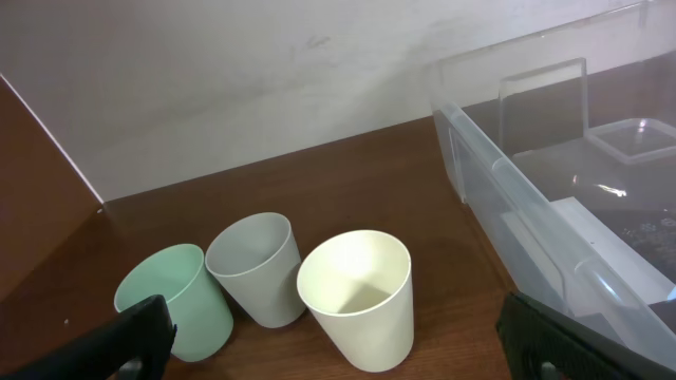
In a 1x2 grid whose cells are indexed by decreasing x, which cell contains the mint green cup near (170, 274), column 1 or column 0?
column 1

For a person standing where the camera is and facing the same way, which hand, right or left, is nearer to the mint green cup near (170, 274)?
left

